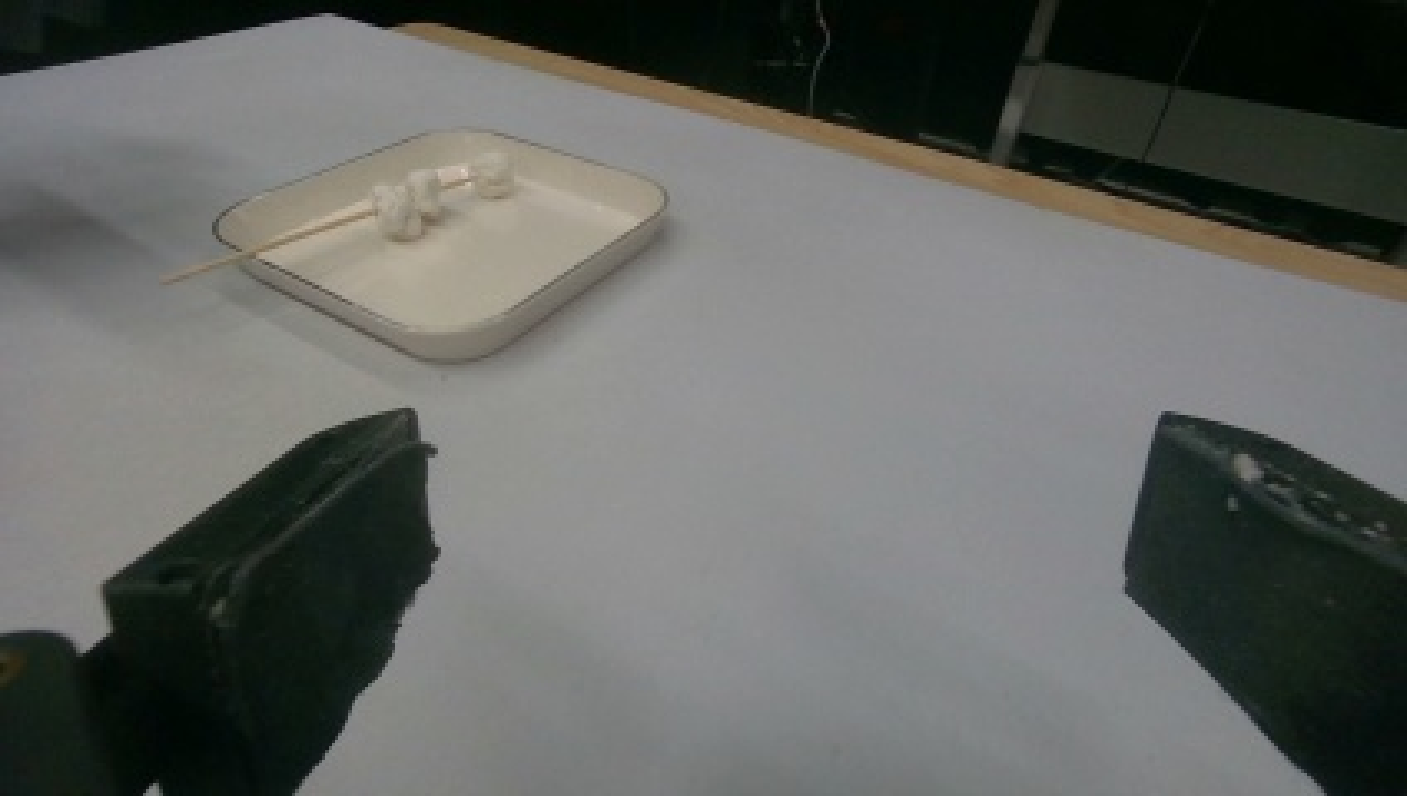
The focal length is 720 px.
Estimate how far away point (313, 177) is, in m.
0.329
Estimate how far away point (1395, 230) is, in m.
1.384
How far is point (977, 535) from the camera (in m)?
0.209
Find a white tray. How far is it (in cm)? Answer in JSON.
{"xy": [446, 290], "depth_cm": 29.2}
